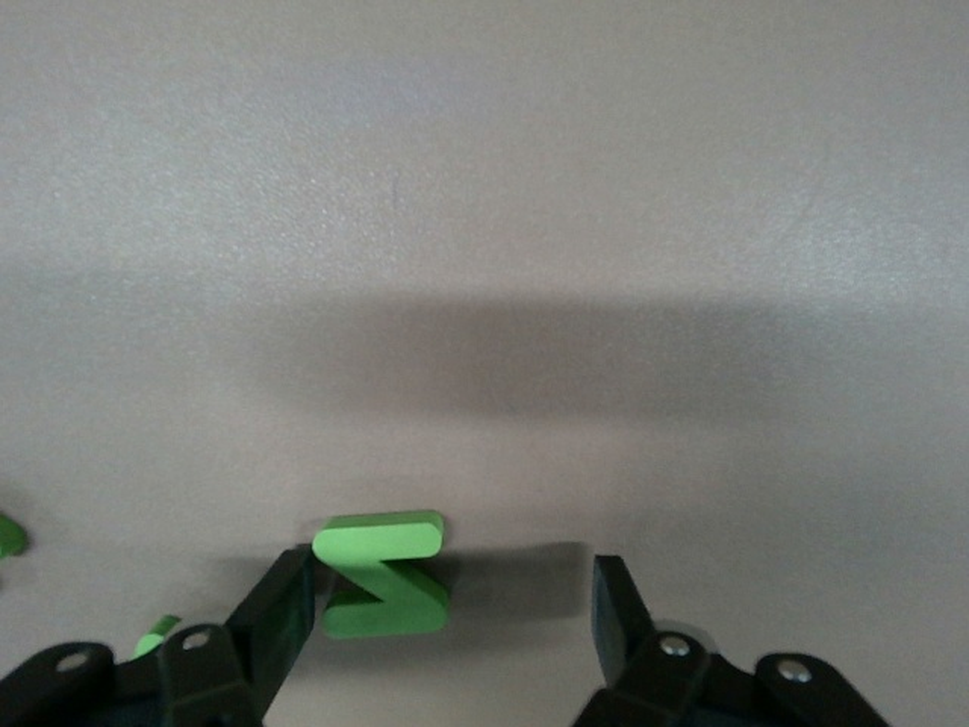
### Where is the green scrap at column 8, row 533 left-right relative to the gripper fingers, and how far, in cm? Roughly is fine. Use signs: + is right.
-11

